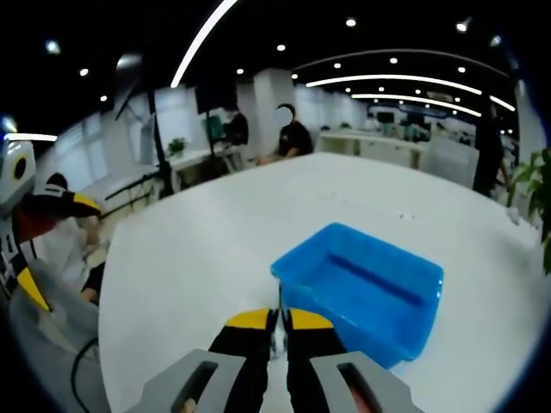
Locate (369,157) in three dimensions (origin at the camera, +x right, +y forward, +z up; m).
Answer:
(1.278, 2.218, 0.865)

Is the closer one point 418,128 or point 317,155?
point 317,155

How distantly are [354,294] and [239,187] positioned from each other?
511 millimetres

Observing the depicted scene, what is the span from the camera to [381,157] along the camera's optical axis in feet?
6.789

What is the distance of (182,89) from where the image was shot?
9.372 ft

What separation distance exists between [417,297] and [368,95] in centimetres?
610.3

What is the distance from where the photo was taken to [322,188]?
0.528 metres

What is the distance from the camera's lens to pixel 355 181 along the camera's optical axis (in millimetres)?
561

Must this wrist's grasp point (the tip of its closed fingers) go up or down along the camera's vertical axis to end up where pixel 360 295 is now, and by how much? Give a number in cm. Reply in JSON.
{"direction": "down", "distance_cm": 3.3}

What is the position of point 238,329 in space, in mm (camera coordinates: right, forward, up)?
(-19, 75, -53)

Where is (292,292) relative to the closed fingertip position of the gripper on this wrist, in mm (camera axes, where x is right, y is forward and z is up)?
(10, 41, -10)

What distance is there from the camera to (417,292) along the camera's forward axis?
0.166 metres

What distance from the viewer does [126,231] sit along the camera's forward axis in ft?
1.339

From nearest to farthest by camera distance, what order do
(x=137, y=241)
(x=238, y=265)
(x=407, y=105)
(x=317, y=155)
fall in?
(x=238, y=265) < (x=137, y=241) < (x=317, y=155) < (x=407, y=105)

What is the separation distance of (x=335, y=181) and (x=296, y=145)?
1448 mm

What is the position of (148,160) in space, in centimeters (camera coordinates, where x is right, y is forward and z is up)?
(-58.8, 64.3, 26.5)

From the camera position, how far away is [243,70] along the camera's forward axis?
3001mm

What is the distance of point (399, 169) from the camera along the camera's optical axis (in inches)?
27.71

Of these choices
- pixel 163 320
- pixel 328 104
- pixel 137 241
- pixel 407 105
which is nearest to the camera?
pixel 163 320

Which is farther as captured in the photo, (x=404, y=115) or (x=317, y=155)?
(x=404, y=115)

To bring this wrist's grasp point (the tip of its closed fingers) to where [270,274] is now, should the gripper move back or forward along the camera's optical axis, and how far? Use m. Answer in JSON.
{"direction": "forward", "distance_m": 0.125}

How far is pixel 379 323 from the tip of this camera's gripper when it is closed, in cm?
12.5

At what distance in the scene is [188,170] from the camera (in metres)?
2.322

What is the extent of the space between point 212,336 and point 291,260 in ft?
0.424

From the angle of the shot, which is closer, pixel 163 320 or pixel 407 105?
pixel 163 320

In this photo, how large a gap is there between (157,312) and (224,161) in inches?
85.79

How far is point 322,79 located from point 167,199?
16.632 ft
